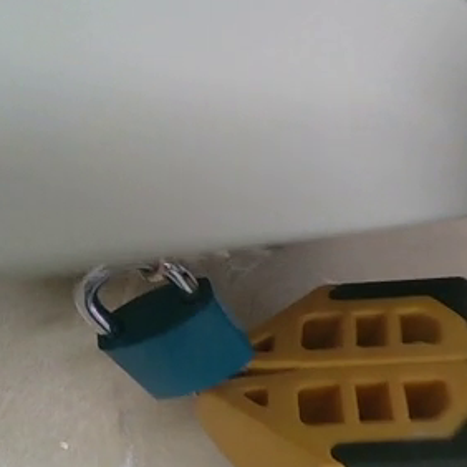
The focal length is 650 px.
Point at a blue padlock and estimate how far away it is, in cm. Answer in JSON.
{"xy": [174, 338], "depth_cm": 13.0}
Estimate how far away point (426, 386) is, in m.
0.137
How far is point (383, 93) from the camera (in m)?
0.122
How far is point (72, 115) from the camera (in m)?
0.078
